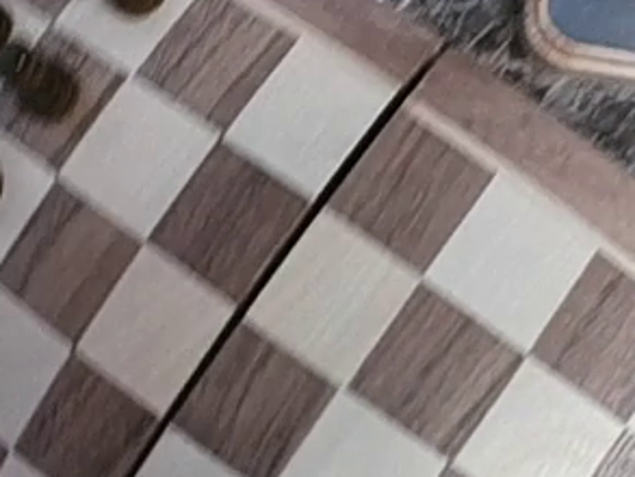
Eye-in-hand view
(1) So how far away from us is the surface at column 592, row 9 in this picture, in inches?
Solution: Around 7.9 inches
(2) How far does the camera sit from the surface at column 534, row 137, in inches?
Solution: Around 6.8 inches
(3) Measure how far the surface at column 399, row 334 and the surface at column 588, row 259 are from each other. In inches, please.
Solution: Around 1.9 inches
